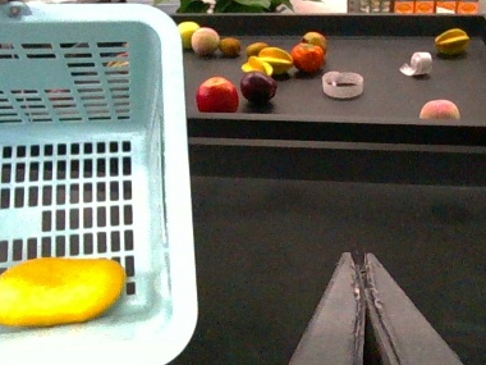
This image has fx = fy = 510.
* **the mango @ (54, 292) left/right of gripper:** left
* **the mango @ (54, 292) vert. offset from the gripper axis, wrist cam:** down by 26.5cm
* **sideways offset of the basket @ (170, 158) from fingertips:** left by 10.9cm
* **tool tip to the basket @ (170, 158) along axis:** 25.2cm
* **the mango @ (54, 292) forward separation from the jaw tips along the gripper's pointing direction:** 25.0cm
